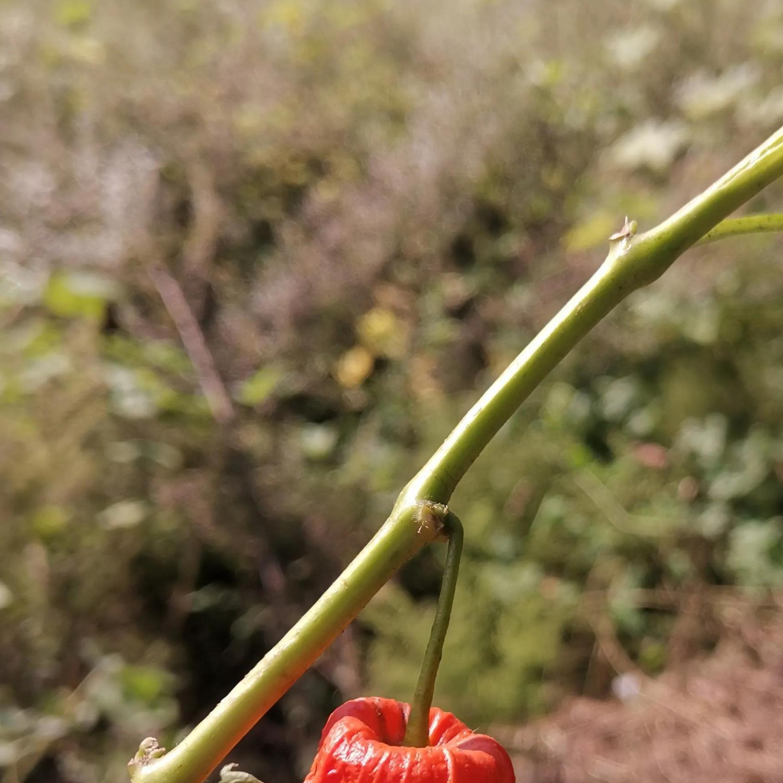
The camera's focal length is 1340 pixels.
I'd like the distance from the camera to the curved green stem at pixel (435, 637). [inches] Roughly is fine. 6 inches
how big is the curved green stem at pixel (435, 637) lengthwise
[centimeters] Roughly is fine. 3 centimeters
